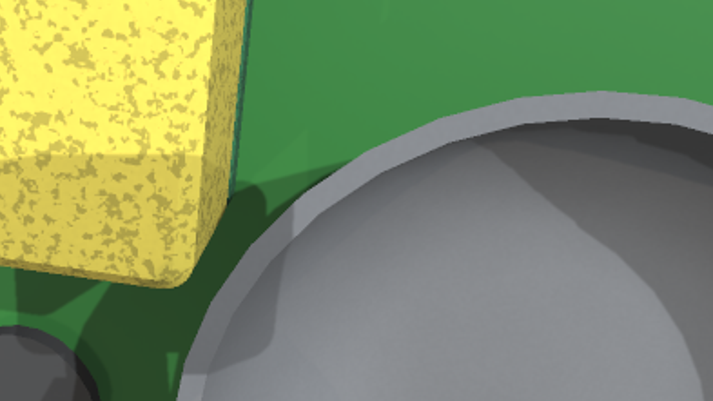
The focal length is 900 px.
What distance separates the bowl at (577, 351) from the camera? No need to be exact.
Depth: 0.14 m.
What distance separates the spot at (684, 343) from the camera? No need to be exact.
Depth: 0.13 m.
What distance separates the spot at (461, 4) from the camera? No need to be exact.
Depth: 0.12 m.
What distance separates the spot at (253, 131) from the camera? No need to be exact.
Depth: 0.13 m.
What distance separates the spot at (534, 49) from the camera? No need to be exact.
Depth: 0.13 m.
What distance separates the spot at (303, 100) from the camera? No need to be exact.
Depth: 0.13 m.
